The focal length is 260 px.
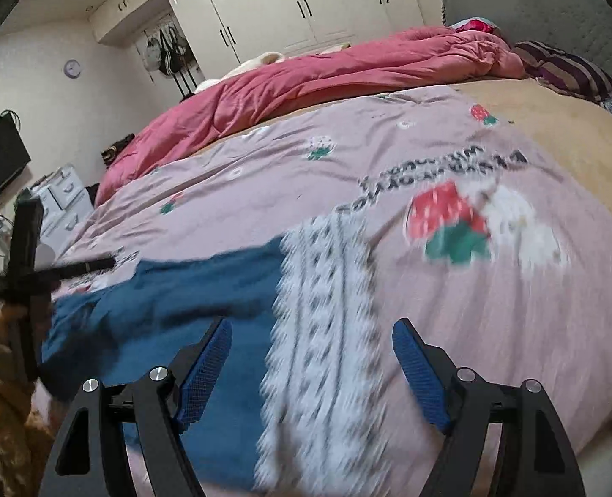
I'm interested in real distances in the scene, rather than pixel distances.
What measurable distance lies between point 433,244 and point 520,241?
7.6 centimetres

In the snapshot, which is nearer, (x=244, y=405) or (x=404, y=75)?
(x=244, y=405)

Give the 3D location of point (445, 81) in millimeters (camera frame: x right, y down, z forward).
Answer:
(421, -515, 585)

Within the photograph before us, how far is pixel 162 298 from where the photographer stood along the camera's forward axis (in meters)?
0.236

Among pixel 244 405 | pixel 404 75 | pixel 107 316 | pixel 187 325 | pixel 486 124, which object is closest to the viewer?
pixel 244 405

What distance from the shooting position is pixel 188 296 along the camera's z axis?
22.7 cm

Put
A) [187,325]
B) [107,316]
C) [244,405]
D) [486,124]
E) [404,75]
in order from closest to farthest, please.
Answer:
[244,405] → [187,325] → [107,316] → [486,124] → [404,75]

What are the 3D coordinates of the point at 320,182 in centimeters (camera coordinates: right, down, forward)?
(1.9, -8.5, 32.7)

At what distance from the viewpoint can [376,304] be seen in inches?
6.50

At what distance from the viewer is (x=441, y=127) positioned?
32.1 cm

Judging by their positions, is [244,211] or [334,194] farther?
[244,211]

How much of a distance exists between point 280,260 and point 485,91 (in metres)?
0.704

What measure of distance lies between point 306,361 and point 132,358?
0.180 metres

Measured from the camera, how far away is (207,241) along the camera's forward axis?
0.323m

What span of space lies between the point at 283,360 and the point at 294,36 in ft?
9.202

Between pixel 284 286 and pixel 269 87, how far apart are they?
30.12 inches

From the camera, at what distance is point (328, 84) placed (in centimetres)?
65.5

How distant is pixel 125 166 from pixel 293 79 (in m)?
0.718

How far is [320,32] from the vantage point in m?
1.910

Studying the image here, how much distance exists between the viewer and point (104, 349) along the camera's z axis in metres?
0.212

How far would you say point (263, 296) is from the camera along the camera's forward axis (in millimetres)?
202

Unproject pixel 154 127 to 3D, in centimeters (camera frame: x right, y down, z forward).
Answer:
(-58.9, -47.2, 80.1)

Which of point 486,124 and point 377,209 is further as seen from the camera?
point 486,124
